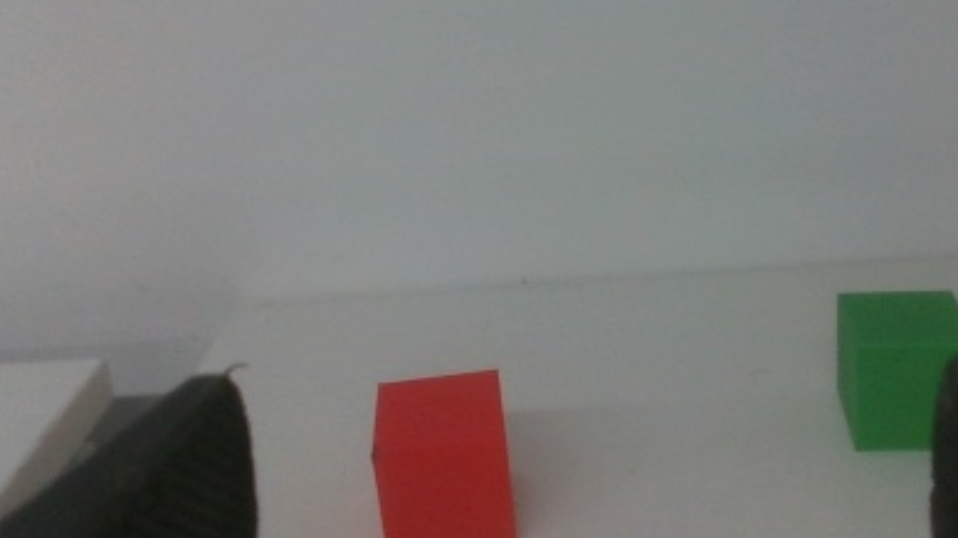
<question>From this camera angle, which side of the green cube at pixel [904, 331] should you avoid searching to find the red cube at pixel [443, 467]: left or right?</question>
<answer>right</answer>
<question>Tracing a straight line with your finger from the green cube at pixel [904, 331] toward the red cube at pixel [443, 467], do you move left or right?</question>
<answer>left</answer>
<question>Which is nearer to bumping into the top border of the picture: the green cube at pixel [904, 331] or the red cube at pixel [443, 467]?</question>
<answer>the green cube</answer>
